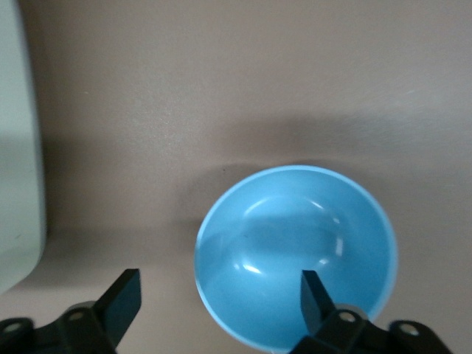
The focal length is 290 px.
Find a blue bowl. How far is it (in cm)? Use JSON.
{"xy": [289, 219], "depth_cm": 22.6}
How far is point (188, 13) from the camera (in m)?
0.21
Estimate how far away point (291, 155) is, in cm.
22.7
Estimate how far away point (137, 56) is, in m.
0.21
